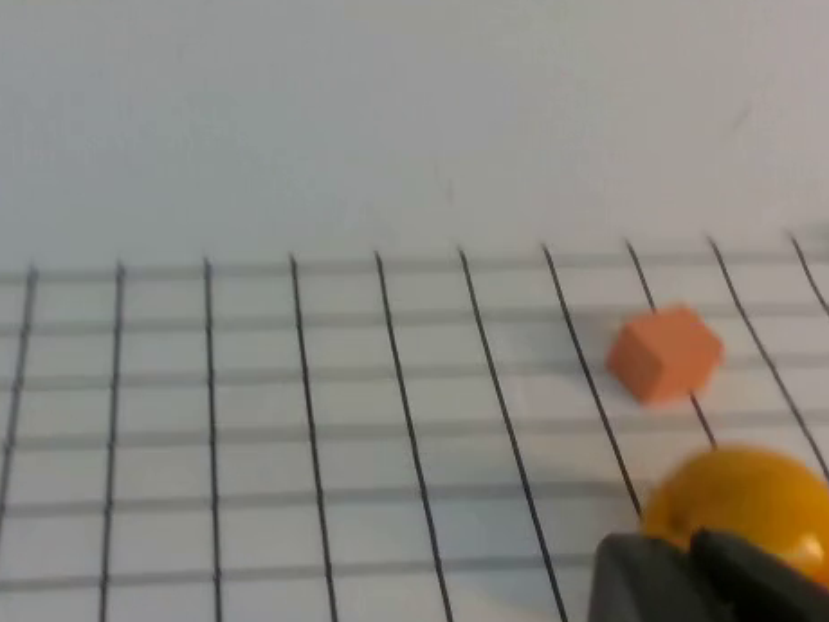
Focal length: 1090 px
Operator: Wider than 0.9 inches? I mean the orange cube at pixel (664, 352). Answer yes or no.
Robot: yes
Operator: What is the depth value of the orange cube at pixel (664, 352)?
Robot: 22.2 inches
